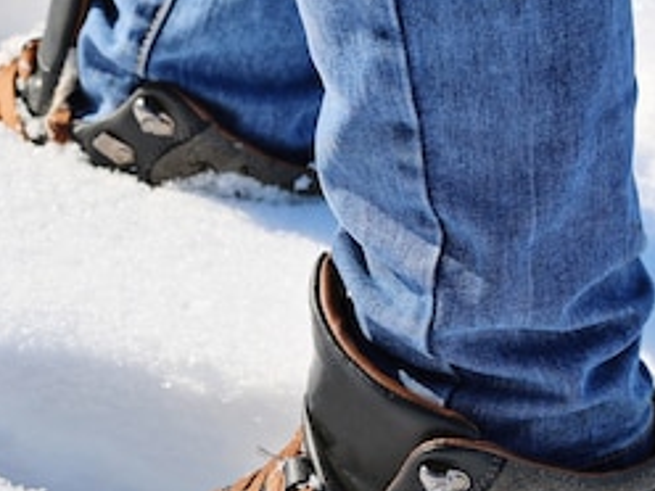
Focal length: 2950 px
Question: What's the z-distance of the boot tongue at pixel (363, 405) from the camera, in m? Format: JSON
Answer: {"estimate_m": 1.15}

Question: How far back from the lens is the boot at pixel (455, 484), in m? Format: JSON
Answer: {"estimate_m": 1.14}

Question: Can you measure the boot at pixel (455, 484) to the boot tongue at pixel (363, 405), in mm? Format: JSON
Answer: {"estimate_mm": 47}

